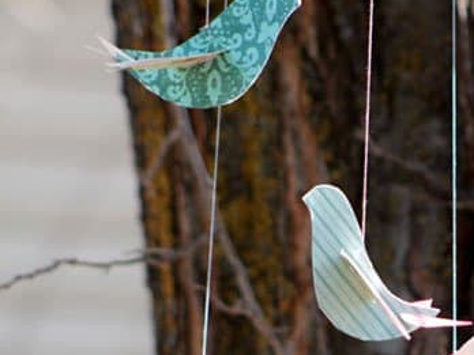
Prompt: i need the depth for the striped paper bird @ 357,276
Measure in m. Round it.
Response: 1.2 m, roughly.

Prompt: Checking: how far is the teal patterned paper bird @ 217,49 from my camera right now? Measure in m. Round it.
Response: 1.3 m from the camera.

